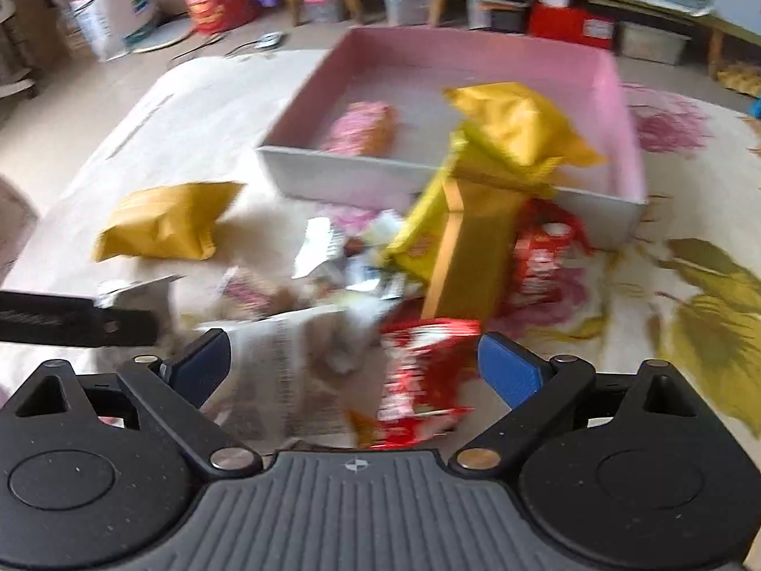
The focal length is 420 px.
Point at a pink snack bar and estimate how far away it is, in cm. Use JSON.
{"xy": [364, 131], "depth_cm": 29.7}
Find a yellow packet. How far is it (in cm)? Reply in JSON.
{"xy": [159, 221], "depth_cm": 26.3}
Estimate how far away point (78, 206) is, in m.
0.352
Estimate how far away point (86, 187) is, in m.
0.368
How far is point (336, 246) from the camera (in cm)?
23.7
